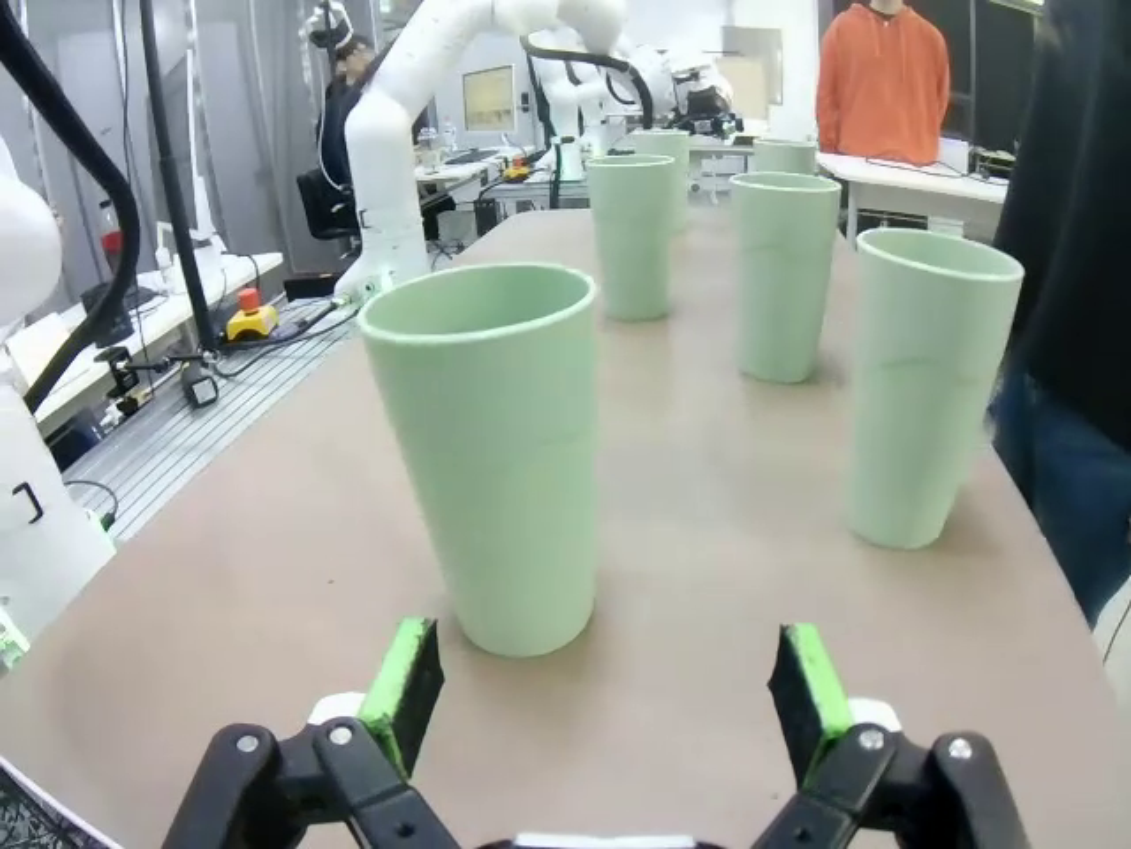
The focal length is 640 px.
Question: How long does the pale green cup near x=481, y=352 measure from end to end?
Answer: About 17.3 centimetres

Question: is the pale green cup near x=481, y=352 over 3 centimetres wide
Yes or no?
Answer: Yes

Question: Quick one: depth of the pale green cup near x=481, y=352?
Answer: About 19.6 centimetres

